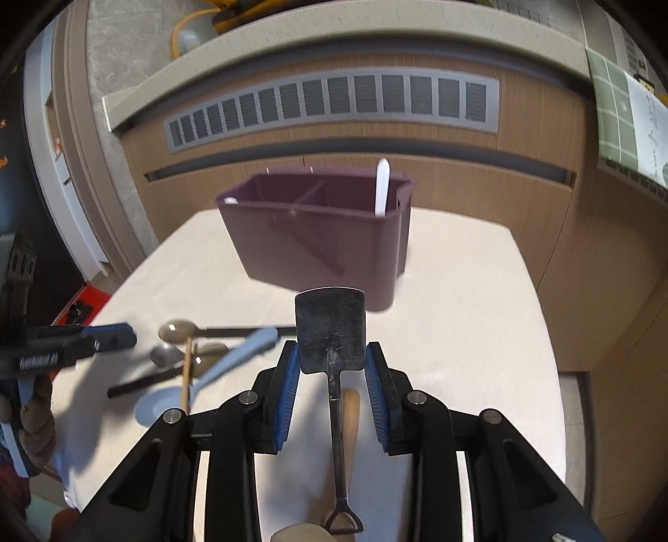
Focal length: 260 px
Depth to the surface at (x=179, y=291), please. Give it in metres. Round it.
0.30 metres.
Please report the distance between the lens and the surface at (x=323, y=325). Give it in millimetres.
119 millimetres.
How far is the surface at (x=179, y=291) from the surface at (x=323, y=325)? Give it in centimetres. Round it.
27 centimetres.
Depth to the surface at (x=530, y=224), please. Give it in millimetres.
316 millimetres.
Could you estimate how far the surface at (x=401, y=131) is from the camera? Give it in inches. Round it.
12 inches.
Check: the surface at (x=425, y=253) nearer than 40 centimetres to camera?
Yep.
